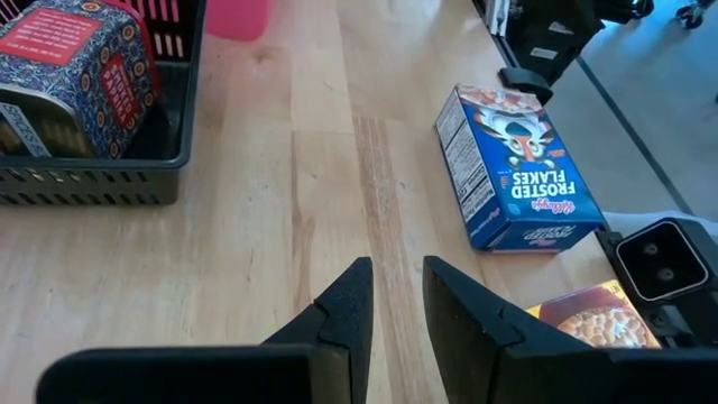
Input: To slide the patterned box @ (79, 71) toward the centre of the photo, which side of it should I push, left or right?
A. right B. left
Output: B. left
Input: Which half of the photo would you search to find the blue box @ (530, 209), right or left?
A. right B. left
Output: A. right
